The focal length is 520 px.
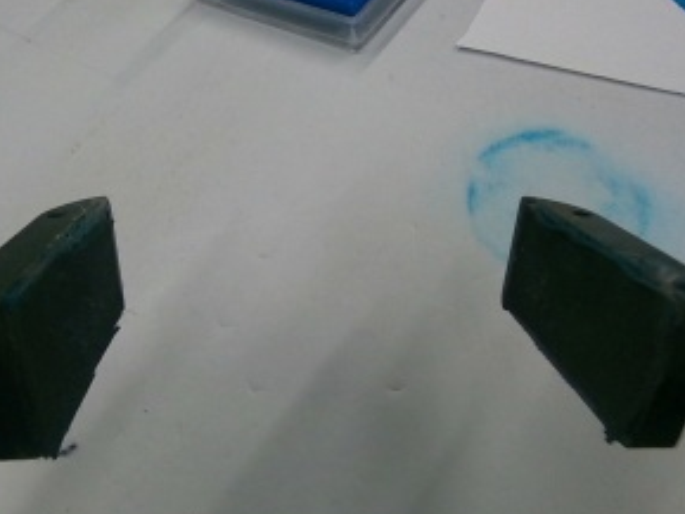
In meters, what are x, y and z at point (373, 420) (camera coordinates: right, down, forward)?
(0.007, 0.040, 0.126)

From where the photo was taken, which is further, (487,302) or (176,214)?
(176,214)

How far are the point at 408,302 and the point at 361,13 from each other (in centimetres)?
10.6

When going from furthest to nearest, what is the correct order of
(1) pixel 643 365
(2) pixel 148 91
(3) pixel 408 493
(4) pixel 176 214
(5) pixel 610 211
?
(2) pixel 148 91 → (4) pixel 176 214 → (5) pixel 610 211 → (3) pixel 408 493 → (1) pixel 643 365

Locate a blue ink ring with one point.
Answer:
(553, 190)

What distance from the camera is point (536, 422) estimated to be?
4.78 inches

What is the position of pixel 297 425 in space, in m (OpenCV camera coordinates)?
(-0.011, 0.042, 0.128)

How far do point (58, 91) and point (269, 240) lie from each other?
0.129m

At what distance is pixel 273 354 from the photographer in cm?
13.8

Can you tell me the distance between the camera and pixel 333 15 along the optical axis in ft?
0.600

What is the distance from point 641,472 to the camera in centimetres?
11.4

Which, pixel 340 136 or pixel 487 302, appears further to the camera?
pixel 340 136

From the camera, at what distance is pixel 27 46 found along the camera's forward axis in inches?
8.99

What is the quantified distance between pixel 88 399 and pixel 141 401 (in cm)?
1.6

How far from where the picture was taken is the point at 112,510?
12.2cm

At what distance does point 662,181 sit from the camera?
147 millimetres

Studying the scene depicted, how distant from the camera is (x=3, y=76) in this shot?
0.219 m

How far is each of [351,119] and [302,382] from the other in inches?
3.55
